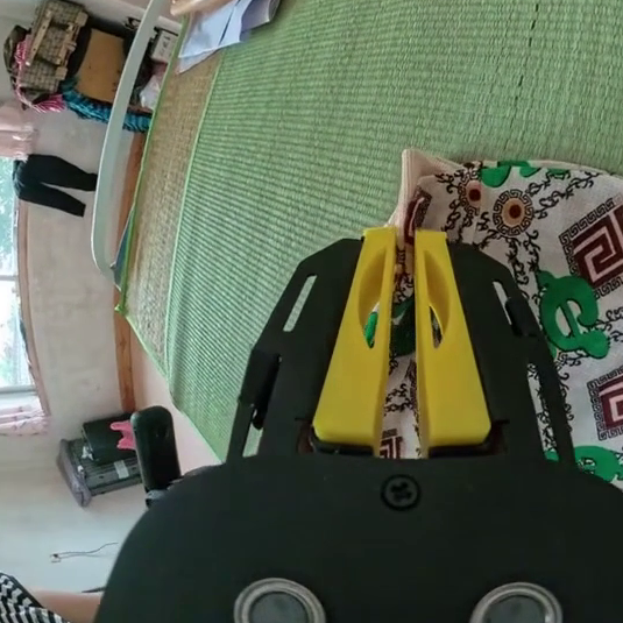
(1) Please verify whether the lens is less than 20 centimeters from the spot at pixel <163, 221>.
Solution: No.
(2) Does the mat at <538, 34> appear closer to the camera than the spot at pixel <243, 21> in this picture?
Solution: Yes.
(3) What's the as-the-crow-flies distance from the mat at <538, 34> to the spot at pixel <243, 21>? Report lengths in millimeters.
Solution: 380 millimeters.
